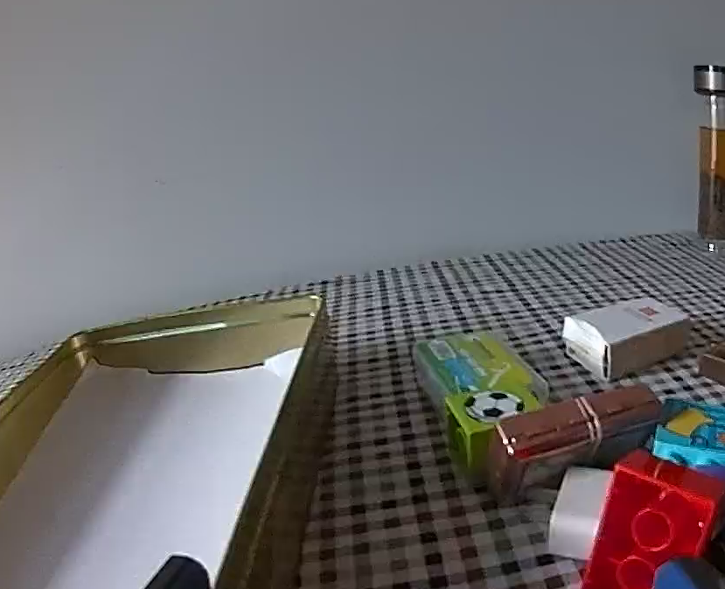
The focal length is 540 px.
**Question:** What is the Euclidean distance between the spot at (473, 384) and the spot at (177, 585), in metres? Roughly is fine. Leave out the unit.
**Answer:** 0.19

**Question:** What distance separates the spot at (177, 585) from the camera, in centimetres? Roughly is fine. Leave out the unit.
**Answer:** 9

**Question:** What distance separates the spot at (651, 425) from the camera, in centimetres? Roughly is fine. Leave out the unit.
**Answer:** 19

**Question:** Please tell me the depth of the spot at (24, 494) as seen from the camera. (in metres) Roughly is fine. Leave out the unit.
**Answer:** 0.24

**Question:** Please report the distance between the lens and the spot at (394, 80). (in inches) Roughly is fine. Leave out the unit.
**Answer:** 20

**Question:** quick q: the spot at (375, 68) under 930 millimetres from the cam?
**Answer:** yep

